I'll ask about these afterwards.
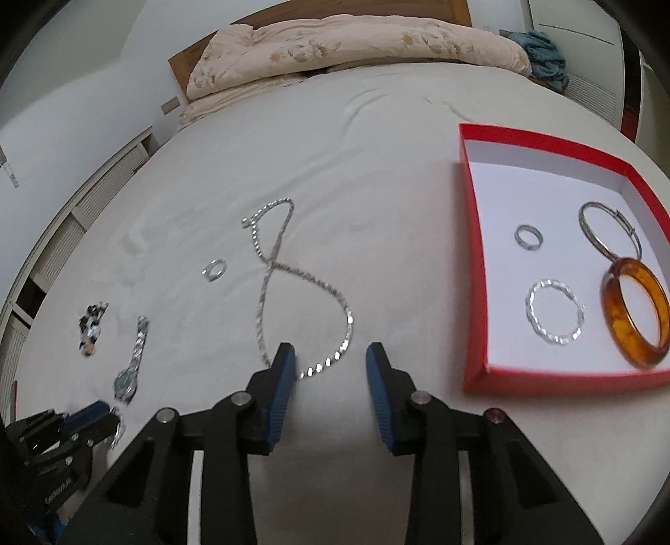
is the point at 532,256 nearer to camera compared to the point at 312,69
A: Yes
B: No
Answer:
A
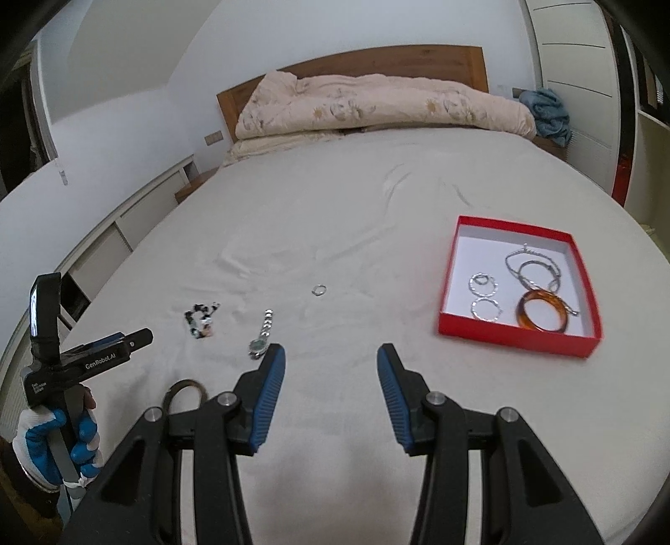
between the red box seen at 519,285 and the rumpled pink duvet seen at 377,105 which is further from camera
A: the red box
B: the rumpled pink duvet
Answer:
B
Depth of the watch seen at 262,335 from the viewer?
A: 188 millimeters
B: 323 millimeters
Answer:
B
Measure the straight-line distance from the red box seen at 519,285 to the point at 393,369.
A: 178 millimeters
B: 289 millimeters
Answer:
B
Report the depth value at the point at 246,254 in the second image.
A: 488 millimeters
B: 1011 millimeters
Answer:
A
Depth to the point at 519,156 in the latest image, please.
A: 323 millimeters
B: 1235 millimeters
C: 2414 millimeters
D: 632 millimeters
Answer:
D
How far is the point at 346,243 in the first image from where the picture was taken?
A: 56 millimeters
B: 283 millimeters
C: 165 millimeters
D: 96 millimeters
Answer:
C
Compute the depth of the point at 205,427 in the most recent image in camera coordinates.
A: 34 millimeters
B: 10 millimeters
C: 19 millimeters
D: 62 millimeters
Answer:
D
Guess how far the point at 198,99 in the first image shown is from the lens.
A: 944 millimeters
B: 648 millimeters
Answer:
A
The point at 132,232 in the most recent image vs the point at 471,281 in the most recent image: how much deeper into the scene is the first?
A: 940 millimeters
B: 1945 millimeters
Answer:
A
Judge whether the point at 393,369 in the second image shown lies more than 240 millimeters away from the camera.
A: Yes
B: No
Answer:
B
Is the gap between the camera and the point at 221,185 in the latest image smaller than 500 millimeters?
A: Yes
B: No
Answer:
B
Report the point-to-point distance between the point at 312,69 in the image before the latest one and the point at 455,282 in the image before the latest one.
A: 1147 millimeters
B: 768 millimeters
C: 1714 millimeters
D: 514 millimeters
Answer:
A
